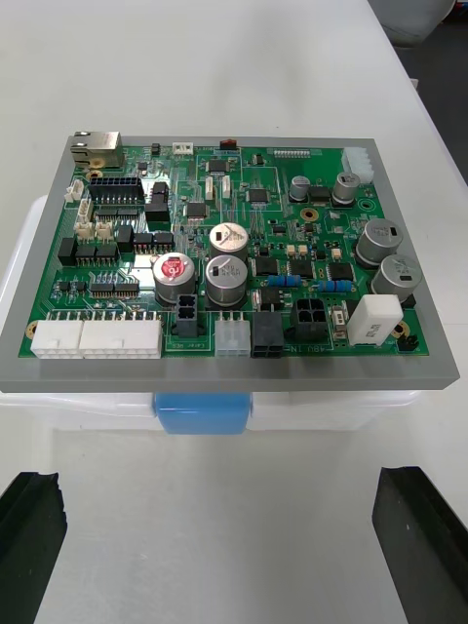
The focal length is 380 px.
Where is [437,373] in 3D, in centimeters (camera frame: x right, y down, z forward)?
(8.5, 2.6, 15.6)

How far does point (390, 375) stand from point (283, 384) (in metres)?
0.044

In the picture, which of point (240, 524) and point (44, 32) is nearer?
point (240, 524)

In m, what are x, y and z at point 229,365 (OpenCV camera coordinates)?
(0.000, 0.022, 0.157)

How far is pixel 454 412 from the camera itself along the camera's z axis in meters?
0.308

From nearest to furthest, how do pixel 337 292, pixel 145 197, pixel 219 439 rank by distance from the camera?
pixel 337 292, pixel 145 197, pixel 219 439

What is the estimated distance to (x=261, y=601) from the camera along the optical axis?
0.237 m

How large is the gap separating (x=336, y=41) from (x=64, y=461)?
0.734m

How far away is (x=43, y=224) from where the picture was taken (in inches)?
7.65

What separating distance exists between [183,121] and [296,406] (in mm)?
439

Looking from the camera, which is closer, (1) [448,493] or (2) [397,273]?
(2) [397,273]

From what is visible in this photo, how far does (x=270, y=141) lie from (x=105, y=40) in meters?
0.561

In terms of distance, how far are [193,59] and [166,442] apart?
577mm

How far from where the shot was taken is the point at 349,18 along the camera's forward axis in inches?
27.14

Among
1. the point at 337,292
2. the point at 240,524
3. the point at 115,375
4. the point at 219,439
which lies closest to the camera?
the point at 115,375

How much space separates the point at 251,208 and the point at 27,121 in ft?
1.482

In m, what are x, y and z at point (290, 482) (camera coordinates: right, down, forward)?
(0.043, 0.125, 0.276)

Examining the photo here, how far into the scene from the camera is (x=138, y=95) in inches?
21.15

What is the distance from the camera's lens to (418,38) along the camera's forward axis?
1.312 m

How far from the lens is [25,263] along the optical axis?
180 mm

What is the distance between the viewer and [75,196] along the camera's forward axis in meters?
0.203

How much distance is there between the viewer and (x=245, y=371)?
0.156m

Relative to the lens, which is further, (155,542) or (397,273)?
(155,542)
